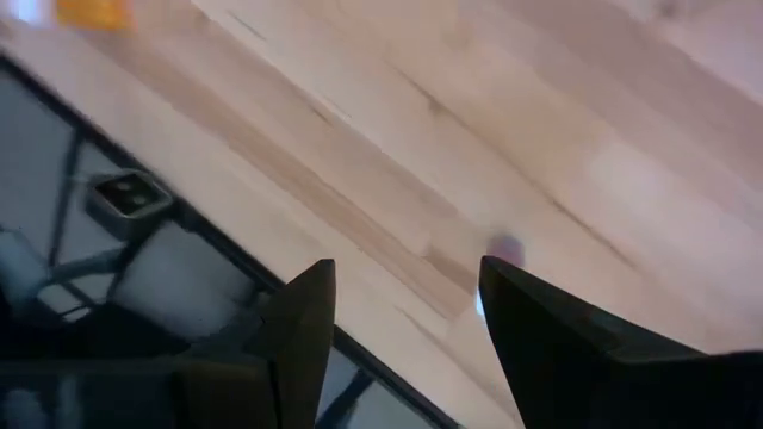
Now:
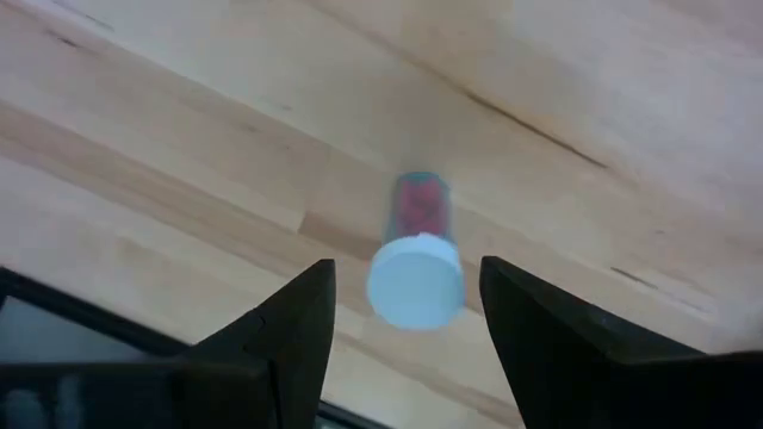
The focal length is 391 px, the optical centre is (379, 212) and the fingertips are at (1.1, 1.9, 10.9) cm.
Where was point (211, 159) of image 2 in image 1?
[378, 197]
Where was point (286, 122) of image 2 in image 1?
[432, 187]
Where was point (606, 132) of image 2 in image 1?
[632, 239]
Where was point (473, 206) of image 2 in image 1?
[539, 263]
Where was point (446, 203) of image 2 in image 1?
[522, 258]
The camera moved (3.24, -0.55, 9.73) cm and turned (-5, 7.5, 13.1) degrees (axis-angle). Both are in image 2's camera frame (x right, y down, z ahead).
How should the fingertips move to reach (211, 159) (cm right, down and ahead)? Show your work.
In image 1: (378, 197)
Lens distortion: small
Without the rotation = (378, 197) rotated by (5, -7.5, -13.1) degrees = (319, 169)
Shift in x = 319 − 211 = 108 px
Pixels from centre = 319 − 379 = -60 px
Depth = (focal length × move right − pixels from centre × move ahead) / shift = (391 × 3.24 − (-60) × 9.73) / 108 = (1266.84 − (-583.8)) / 108 = 1850.64 / 108 = 17.1 cm
Right of the camera = (x − centre x) × depth / focal length = (211 − 379) × 17.1 / 391 = -7.3 cm
Down from the camera = (y − centre y) × depth / focal length = (159 − 212) × 17.1 / 391 = -2.3 cm
Offset = (right, down, depth) − fingertips = (-7.3, -2.3, 17.1) − (1.1, 1.9, 10.9) = (-8.4, -4.2, 6.2) cm
Between the fingers? no
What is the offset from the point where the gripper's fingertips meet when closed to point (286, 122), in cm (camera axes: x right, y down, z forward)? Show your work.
In image 1: (432, 187)
Lens distortion: small
Without the rotation = (432, 187) rotated by (5, -7.5, -13.1) degrees = (370, 147)
Shift in x = 370 − 286 = 84 px
Pixels from centre = 370 − 379 = -9 px
Depth = (focal length × move right − pixels from centre × move ahead) / shift = (391 × 3.24 − (-9) × 9.73) / 84 = (1266.84 − (-87.57)) / 84 = 1354.41 / 84 = 16.1 cm
Right of the camera = (x − centre x) × depth / focal length = (286 − 379) × 16.1 / 391 = -3.8 cm
Down from the camera = (y − centre y) × depth / focal length = (122 − 212) × 16.1 / 391 = -3.7 cm
Offset = (right, down, depth) − fingertips = (-3.8, -3.7, 16.1) − (1.1, 1.9, 10.9) = (-4.9, -5.6, 5.2) cm
Between the fingers? no
